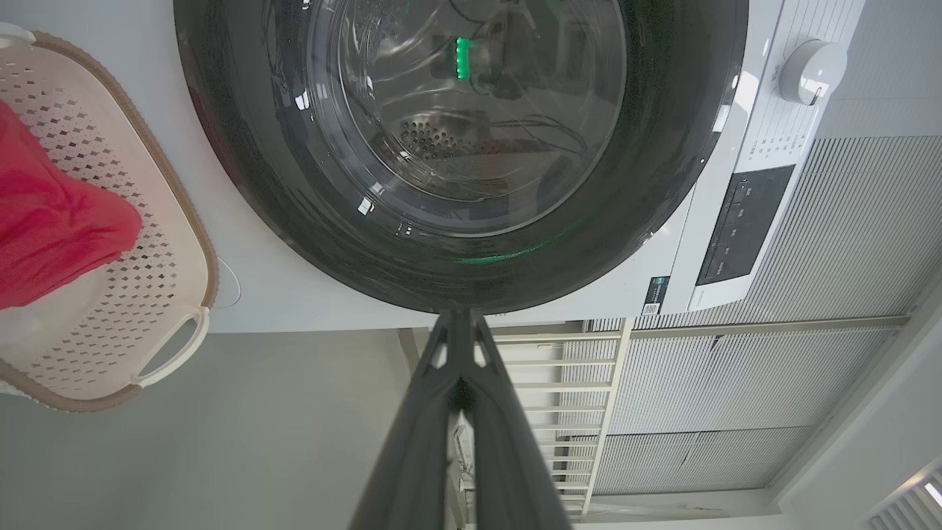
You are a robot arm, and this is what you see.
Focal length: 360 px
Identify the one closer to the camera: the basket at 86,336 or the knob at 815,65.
The knob.
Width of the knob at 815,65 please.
56 millimeters.
